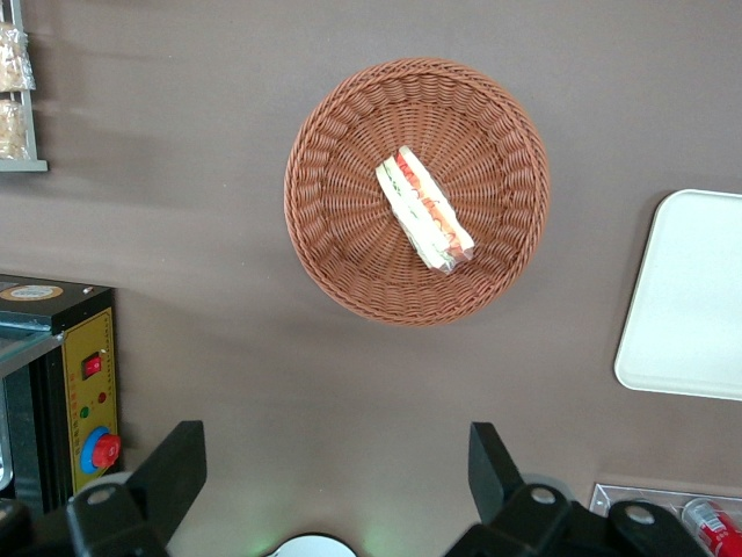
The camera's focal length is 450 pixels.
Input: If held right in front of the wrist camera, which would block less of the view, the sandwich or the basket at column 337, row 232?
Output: the sandwich
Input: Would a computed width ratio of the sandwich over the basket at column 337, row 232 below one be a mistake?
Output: no
